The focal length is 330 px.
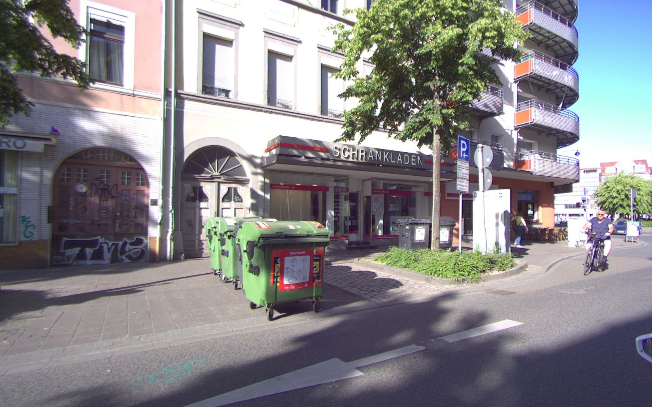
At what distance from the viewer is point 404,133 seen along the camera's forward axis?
38.0 feet

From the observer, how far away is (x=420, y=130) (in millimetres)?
10323

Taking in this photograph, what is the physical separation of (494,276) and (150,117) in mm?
11100

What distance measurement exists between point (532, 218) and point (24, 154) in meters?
25.2

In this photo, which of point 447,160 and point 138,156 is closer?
point 138,156

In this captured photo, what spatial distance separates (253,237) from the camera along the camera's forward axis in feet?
16.2

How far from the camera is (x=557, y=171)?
20600 millimetres

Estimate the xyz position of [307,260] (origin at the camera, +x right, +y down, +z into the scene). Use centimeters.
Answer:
(-33, 83, 531)

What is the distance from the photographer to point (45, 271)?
28.0 feet

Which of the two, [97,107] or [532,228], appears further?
[532,228]

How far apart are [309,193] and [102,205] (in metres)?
8.84

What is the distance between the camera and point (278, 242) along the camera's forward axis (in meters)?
5.02

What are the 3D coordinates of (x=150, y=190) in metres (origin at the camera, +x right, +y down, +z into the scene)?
(-5.65, -0.47, 10.64)

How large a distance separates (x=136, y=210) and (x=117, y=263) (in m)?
1.68

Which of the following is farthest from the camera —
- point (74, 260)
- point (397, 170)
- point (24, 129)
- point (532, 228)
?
point (532, 228)

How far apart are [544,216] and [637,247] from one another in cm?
645

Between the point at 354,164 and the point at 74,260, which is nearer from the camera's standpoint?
the point at 74,260

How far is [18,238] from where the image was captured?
9.02 meters

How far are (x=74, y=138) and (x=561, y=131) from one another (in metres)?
26.4

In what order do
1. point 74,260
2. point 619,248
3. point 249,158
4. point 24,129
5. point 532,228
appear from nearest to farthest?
1. point 24,129
2. point 74,260
3. point 249,158
4. point 619,248
5. point 532,228

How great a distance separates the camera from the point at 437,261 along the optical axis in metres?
8.42

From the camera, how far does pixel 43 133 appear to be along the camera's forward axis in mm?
9063

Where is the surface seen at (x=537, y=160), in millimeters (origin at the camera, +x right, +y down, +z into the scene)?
(12238, -2556, 19594)
